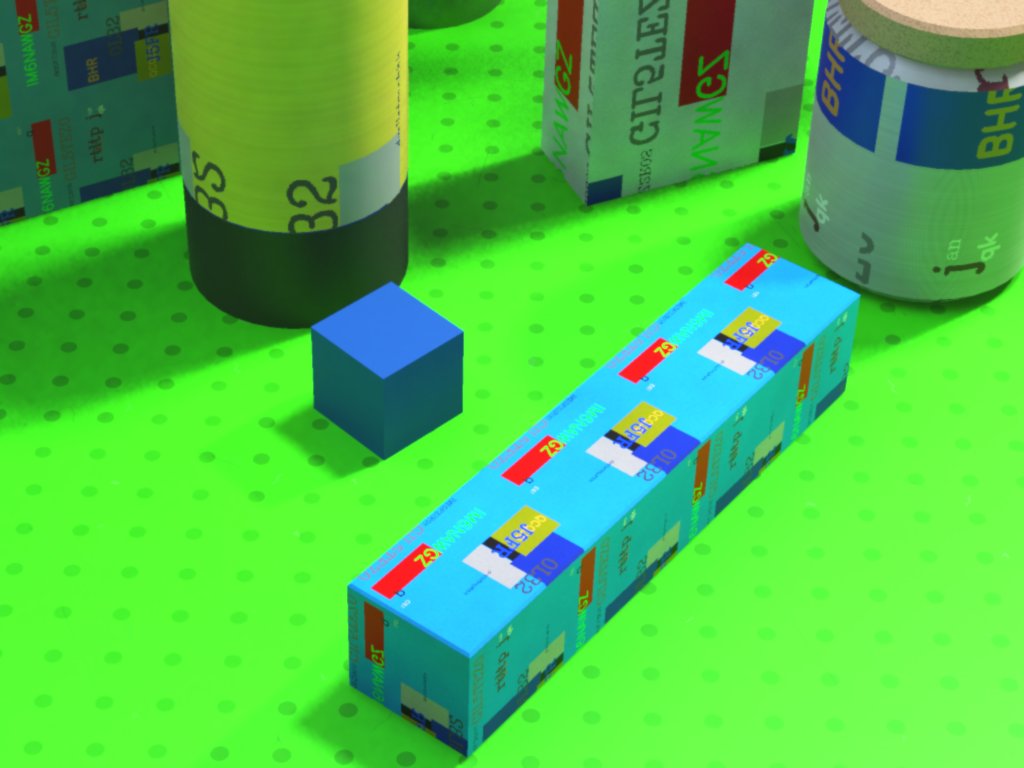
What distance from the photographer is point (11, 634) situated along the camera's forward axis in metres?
0.691

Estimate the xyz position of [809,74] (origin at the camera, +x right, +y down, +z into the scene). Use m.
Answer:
(0.116, -0.120, 0.926)

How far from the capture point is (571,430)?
70.2 cm

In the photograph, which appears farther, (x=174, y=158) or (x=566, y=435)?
(x=174, y=158)

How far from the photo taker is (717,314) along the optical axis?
74.5cm

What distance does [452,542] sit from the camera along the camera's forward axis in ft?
2.182

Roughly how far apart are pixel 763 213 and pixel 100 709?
0.317 meters

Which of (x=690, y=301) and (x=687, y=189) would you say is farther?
(x=687, y=189)

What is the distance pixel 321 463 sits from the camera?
750 millimetres

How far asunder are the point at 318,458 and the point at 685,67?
0.200 metres

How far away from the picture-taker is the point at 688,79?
839 mm

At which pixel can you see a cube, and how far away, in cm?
(387,370), 73.2 cm

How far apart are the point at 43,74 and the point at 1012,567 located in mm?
361

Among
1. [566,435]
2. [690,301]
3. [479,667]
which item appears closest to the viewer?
[479,667]

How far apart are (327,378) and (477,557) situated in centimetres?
11.7

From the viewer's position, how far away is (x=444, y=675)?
645 mm

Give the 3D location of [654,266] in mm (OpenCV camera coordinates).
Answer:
(50, -41, 831)

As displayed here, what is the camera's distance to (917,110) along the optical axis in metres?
0.764
